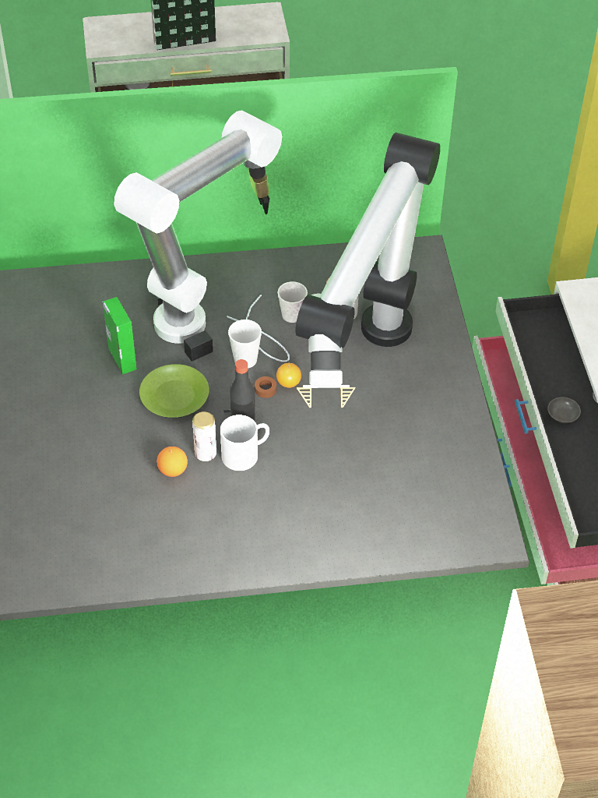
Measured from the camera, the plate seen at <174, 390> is 3.75 m away.
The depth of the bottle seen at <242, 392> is 3.55 m.
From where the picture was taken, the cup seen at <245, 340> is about 3.81 m away.
